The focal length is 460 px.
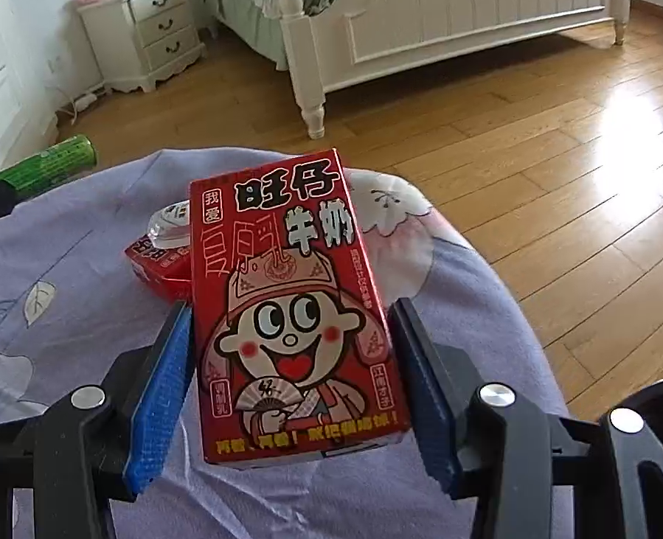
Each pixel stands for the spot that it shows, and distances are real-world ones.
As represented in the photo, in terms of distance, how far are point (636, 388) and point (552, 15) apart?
1.68m

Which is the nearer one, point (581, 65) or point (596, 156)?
point (596, 156)

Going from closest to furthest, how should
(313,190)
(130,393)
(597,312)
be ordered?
(130,393)
(313,190)
(597,312)

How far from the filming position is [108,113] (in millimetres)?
2126

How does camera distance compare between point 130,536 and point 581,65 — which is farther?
point 581,65

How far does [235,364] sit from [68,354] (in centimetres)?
21.2

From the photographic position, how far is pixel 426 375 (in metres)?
0.09

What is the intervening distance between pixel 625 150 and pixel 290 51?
1.14 meters

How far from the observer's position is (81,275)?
1.016 feet

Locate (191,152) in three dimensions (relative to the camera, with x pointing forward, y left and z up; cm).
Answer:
(39.1, 12.8, 10.5)

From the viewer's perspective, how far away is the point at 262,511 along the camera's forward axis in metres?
0.17

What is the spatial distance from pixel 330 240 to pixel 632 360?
871 mm

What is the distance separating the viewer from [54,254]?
0.33 metres

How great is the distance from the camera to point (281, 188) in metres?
0.13

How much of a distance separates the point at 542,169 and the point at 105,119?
6.779 ft

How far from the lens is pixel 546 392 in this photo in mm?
191

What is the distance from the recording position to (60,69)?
2.08 meters

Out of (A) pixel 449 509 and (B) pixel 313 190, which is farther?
(A) pixel 449 509

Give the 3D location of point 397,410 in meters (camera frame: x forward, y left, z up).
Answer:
(0.099, -0.015, -0.032)

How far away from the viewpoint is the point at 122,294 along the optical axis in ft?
0.95

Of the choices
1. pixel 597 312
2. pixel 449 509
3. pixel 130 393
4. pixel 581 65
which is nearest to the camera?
pixel 130 393

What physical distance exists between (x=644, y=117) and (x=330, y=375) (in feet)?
5.79

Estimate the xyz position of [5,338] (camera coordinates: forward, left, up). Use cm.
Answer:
(26.9, 23.6, -6.1)
